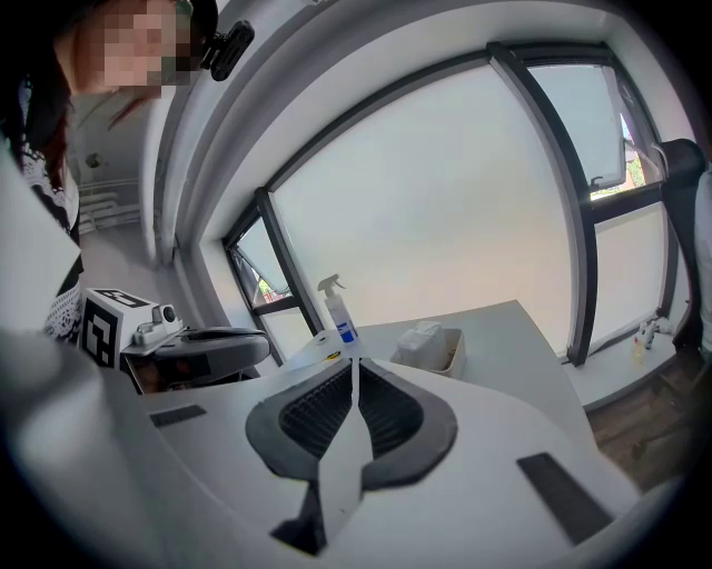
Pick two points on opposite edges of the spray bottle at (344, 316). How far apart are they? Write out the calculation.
True size ≈ 22.6 cm
Endpoints: (327, 279), (354, 338)
Apparent size = √((354 - 327)² + (338 - 279)²) = 65 px
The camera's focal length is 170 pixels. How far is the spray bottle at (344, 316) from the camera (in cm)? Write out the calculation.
Depth = focal length × true size / apparent size = 170 × 22.6 / 65 = 59.1 cm
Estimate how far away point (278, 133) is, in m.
0.641
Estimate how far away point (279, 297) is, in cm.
150.6
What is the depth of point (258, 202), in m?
1.083
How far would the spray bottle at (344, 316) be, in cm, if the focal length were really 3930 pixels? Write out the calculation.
Depth = focal length × true size / apparent size = 3930 × 22.6 / 65 = 1366.4 cm
